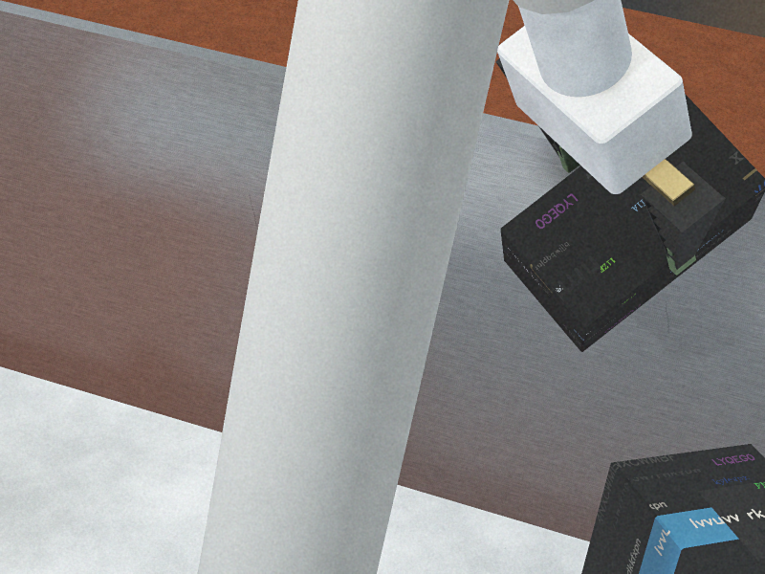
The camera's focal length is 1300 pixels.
Prompt: Measure the box at pixel x=615, y=236 to the point at x=202, y=84, straight line.
[a] 33.2cm
[b] 20.5cm
Response: a

Prompt: Is it the box at pixel x=615, y=236 or the point at x=557, y=342 that's closer to the camera?
[a] the box at pixel x=615, y=236
[b] the point at x=557, y=342
Response: a

Prompt: Which is the more faraway one, the point at x=461, y=94 or the point at x=461, y=292?
[a] the point at x=461, y=94
[b] the point at x=461, y=292
Response: b

Prompt: Estimate how far from the lens the point at x=202, y=84 is.
[a] 61.4cm
[b] 92.3cm
Response: b

Prompt: What's the range from the camera to the point at x=572, y=237?
[a] 76.0cm
[b] 39.6cm
Response: a

Prompt: Which of the two, the point at x=590, y=310 or the point at x=141, y=5, is further from the camera?
[a] the point at x=590, y=310
[b] the point at x=141, y=5
Response: b

